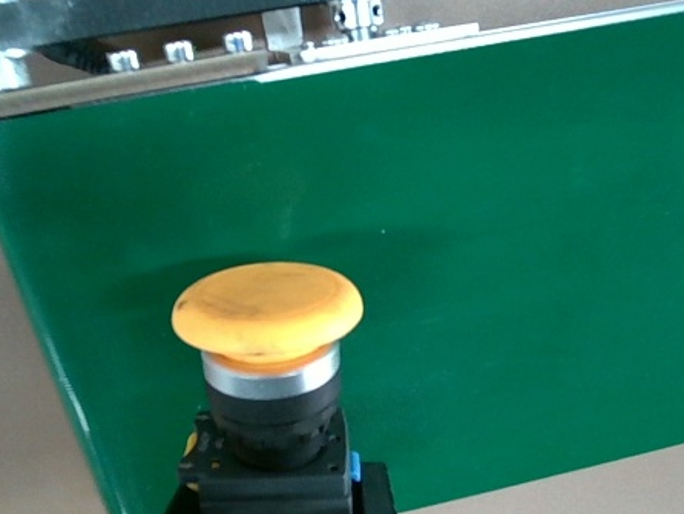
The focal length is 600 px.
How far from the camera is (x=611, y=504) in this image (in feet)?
1.064

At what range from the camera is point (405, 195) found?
164 millimetres

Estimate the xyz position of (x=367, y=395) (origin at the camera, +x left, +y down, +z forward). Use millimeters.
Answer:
(-8, 43, 183)

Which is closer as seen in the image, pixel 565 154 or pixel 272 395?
pixel 272 395

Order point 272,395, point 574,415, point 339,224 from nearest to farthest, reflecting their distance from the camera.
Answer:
point 272,395 < point 339,224 < point 574,415

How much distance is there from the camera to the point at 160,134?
0.146 meters

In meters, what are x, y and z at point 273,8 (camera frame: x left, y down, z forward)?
(0.018, -0.067, 0.160)

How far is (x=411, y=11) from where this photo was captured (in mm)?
213

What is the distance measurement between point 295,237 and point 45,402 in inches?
5.89

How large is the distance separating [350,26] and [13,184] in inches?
4.03

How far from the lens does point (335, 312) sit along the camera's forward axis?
11.8cm

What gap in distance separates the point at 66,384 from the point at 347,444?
0.089m

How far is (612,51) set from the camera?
16.1 centimetres

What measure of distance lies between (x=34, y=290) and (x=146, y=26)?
0.246 feet

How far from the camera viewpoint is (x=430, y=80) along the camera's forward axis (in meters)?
0.154

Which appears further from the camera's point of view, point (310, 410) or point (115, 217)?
point (115, 217)

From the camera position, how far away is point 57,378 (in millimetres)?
168

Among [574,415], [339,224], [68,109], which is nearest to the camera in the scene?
[68,109]

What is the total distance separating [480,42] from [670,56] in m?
0.055

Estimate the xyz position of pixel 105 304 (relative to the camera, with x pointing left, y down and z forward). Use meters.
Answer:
(0.065, 0.013, 0.161)

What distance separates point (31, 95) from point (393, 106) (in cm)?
8.8

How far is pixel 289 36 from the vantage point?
198 millimetres

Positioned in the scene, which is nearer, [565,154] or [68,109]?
[68,109]
